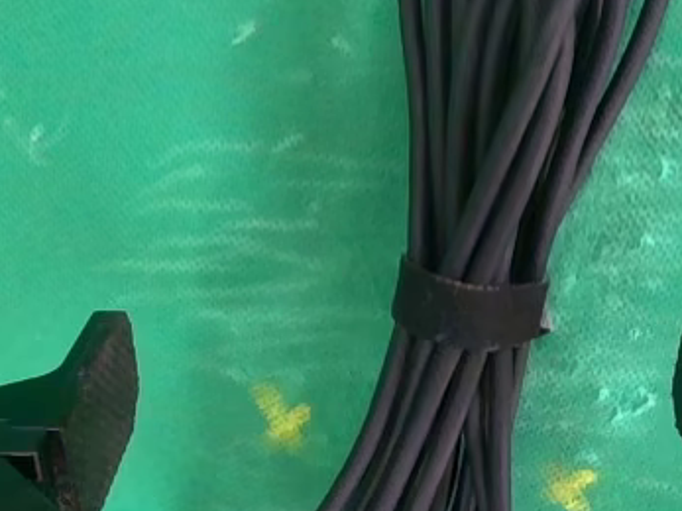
Depth comparison of the surface at [85, 458] and the surface at [36, 128]: the farther is the surface at [36, 128].
The distance from the surface at [451, 439] to the surface at [201, 313] is 59 mm.
Between the surface at [30, 445] and the surface at [140, 211], the distance is 72 mm.
Of the surface at [30, 445] and the surface at [201, 313], the more remote from the camera is the surface at [201, 313].
The distance separating the surface at [85, 458] and the surface at [73, 213] is roughly 67 mm.
